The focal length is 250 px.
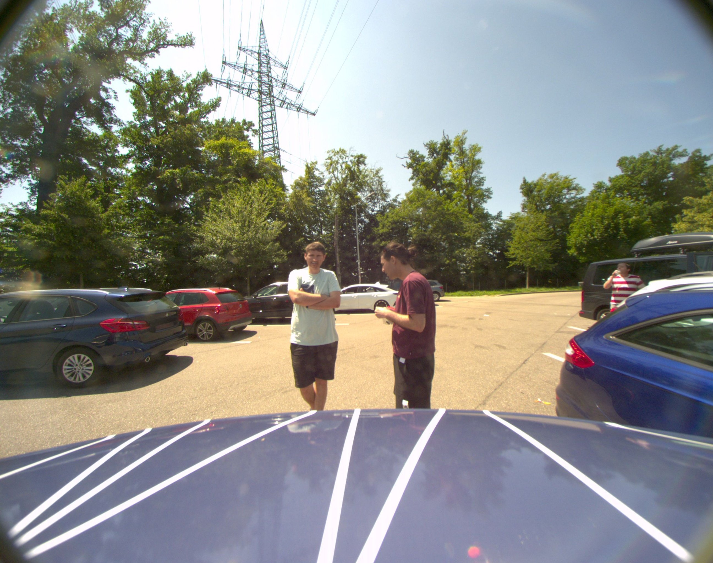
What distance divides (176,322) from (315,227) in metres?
23.1

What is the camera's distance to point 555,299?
17265 mm

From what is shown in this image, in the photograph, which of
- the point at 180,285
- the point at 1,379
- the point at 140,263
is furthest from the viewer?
the point at 180,285

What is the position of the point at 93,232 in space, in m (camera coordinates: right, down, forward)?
(-12.83, -2.50, 12.17)

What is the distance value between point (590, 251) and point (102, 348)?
35327 mm

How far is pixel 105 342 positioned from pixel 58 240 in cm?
1213

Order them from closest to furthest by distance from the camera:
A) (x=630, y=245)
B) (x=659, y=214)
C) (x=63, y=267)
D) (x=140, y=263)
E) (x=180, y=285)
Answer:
(x=63, y=267)
(x=140, y=263)
(x=180, y=285)
(x=630, y=245)
(x=659, y=214)

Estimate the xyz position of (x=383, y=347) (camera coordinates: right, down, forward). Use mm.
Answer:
(200, 492, 1941)

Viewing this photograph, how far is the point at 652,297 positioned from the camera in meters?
3.55

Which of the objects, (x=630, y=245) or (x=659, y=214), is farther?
(x=659, y=214)

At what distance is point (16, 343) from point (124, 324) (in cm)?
139

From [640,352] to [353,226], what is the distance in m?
28.1

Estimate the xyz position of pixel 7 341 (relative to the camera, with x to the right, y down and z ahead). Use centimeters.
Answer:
(-522, 85, 373)

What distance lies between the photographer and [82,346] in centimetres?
379

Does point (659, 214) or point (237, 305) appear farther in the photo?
point (659, 214)

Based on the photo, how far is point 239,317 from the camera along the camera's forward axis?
7.52 metres

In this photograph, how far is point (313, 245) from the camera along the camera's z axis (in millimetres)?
23931

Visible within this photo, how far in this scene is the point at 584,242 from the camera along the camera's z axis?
82.4 ft

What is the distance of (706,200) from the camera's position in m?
13.8

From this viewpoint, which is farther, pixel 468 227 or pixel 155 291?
pixel 468 227

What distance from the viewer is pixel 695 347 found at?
1261 millimetres

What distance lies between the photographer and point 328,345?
7.93ft

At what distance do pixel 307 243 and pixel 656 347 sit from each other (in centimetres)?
2508
